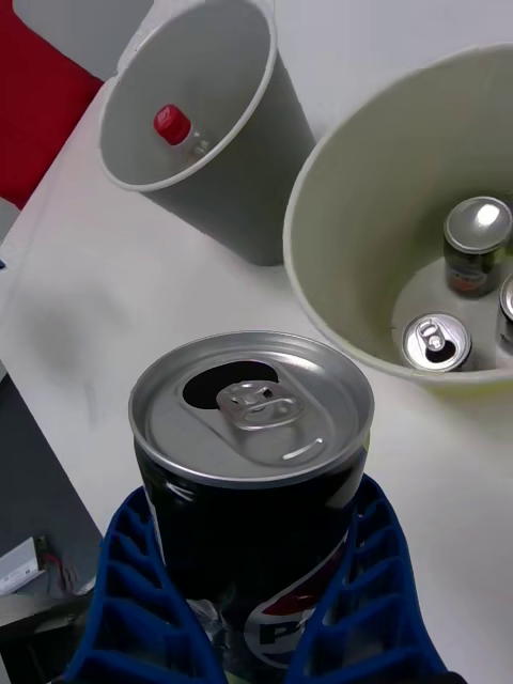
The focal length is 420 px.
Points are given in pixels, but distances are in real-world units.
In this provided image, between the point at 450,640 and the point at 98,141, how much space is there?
0.569 m

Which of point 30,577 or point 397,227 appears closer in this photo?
point 397,227

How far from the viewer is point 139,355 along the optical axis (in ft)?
2.060

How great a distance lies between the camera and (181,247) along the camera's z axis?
25.53 inches

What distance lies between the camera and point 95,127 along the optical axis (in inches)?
33.89

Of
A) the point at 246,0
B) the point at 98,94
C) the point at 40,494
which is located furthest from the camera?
the point at 40,494

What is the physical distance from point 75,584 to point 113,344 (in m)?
1.278

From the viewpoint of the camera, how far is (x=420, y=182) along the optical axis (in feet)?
1.144

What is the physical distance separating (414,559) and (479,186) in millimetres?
338

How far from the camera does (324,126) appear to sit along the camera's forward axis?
57.4 cm

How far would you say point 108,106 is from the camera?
1.424 feet

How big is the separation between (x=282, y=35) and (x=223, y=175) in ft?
1.490

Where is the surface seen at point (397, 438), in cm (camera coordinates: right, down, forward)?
(14.7, 9.5, 42.5)

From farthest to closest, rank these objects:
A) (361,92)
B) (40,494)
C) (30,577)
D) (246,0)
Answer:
(40,494) → (30,577) → (361,92) → (246,0)

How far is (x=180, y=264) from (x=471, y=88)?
44.9 cm

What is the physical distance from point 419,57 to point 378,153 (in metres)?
0.328

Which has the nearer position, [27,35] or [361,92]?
[361,92]

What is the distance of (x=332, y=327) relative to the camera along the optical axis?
0.850 feet

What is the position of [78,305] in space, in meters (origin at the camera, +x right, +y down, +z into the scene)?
(-0.303, -0.070, 0.732)

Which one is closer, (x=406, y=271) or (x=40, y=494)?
(x=406, y=271)

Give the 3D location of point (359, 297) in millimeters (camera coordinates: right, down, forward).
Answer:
(99, -43, 385)

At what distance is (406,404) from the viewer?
1.409 feet

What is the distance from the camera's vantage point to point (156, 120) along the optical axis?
41.6 cm
